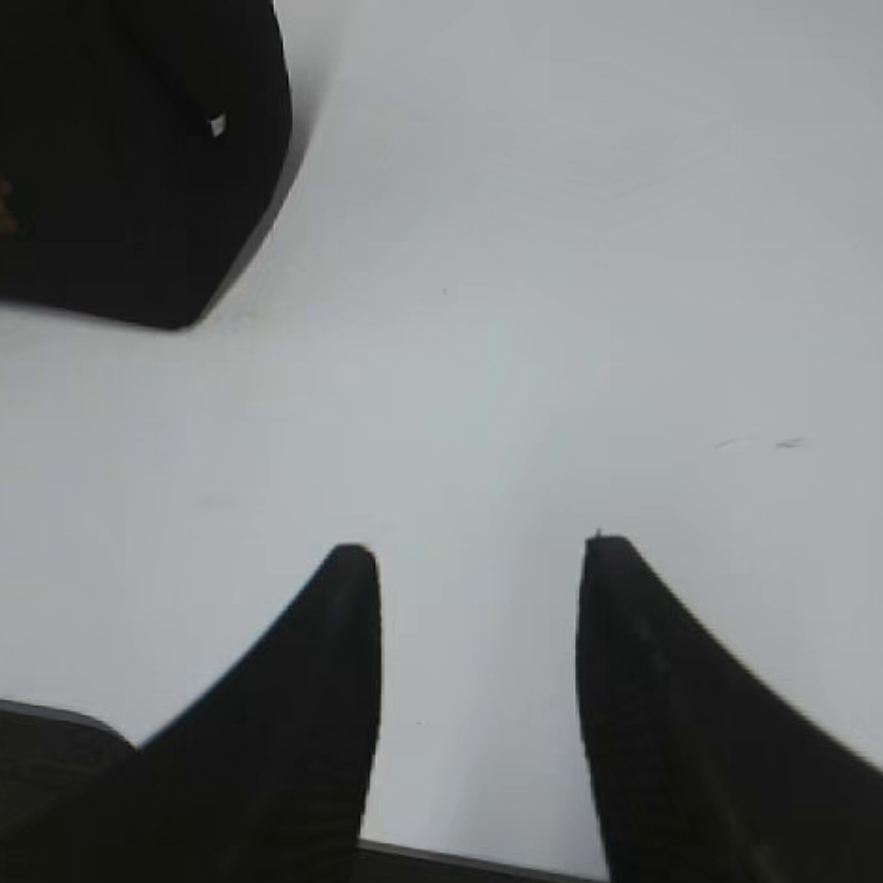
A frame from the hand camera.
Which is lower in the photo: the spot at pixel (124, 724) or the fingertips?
The spot at pixel (124, 724) is lower in the photo.
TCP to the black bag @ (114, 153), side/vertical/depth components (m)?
Should be 0.146 m to the left, 0.014 m up and 0.299 m forward.
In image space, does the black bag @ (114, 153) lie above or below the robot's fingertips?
The black bag @ (114, 153) appears above the robot's fingertips in the image.
